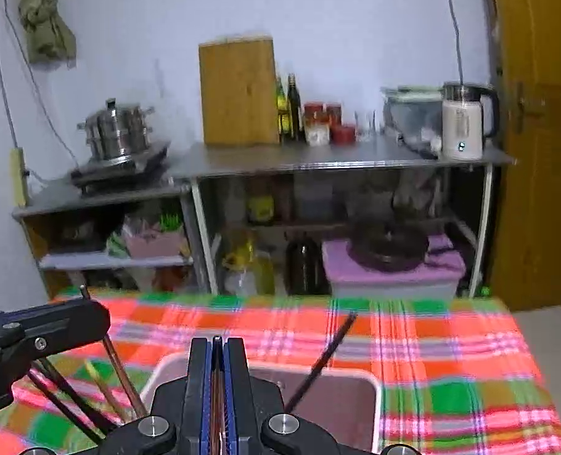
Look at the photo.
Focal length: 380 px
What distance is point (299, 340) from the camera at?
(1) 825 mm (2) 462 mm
(2)
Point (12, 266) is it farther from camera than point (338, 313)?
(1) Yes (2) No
(1)
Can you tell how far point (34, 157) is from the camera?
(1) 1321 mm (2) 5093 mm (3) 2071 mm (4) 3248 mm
(1)
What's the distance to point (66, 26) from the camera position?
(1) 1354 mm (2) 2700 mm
(1)
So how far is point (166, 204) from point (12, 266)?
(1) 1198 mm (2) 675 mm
(2)
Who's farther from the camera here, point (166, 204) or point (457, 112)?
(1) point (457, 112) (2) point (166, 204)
(2)
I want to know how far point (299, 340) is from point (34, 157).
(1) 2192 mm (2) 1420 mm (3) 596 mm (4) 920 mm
(2)
